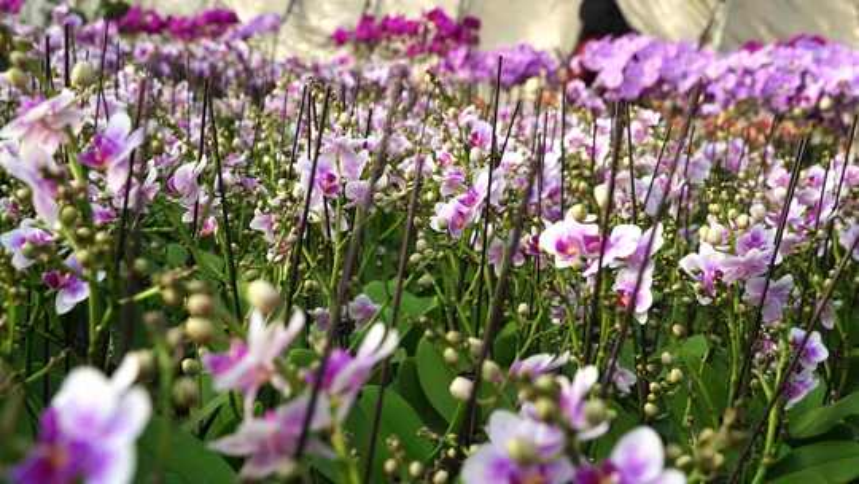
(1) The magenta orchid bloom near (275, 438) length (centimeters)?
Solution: about 5.2 cm
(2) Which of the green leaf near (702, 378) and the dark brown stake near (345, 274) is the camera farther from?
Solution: the green leaf
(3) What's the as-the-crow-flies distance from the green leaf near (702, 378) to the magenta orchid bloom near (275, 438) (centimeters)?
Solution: about 62.8 cm
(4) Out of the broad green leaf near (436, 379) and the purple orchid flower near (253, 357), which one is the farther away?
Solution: the broad green leaf
